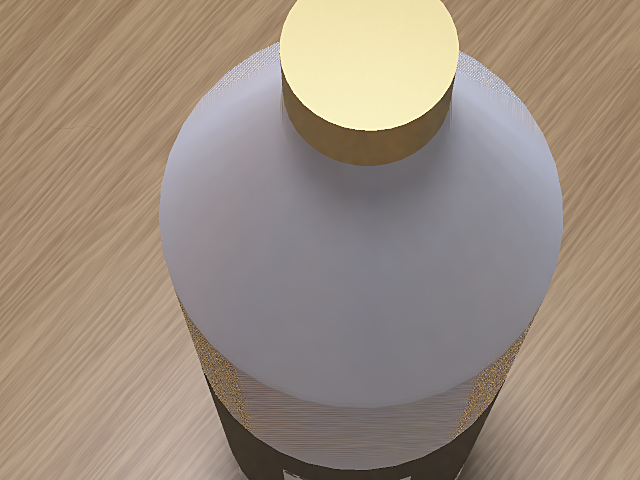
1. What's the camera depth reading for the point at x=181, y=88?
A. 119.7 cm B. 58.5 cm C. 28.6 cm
B
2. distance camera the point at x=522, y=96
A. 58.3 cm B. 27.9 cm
A
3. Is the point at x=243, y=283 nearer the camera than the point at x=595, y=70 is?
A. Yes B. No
A
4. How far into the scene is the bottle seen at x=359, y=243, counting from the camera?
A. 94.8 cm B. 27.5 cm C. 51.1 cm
B
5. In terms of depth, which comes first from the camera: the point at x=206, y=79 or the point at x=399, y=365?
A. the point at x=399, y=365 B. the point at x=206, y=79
A
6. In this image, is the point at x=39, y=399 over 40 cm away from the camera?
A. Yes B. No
A
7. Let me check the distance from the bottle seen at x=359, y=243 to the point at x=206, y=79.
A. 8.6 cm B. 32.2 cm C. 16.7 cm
B
